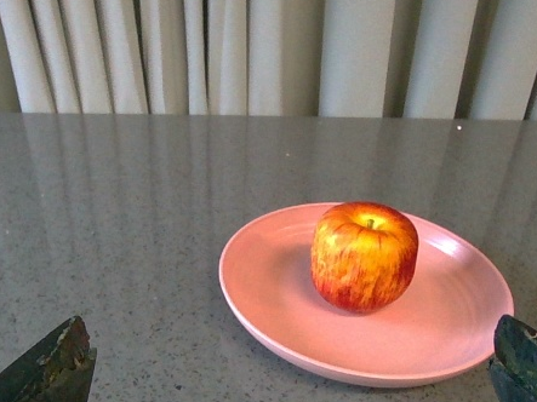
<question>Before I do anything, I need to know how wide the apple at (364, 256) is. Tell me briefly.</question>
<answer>Somewhere near 0.065m.</answer>
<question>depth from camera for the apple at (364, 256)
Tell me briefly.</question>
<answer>Maybe 0.291m.</answer>
